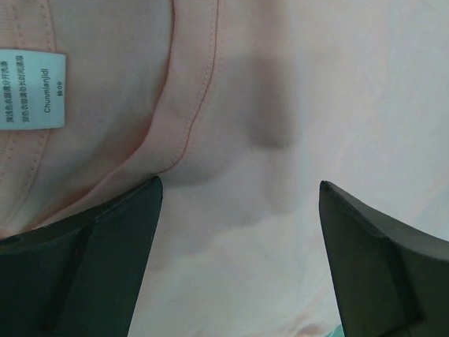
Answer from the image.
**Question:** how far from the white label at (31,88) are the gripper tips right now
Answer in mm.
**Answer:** That's about 91 mm.

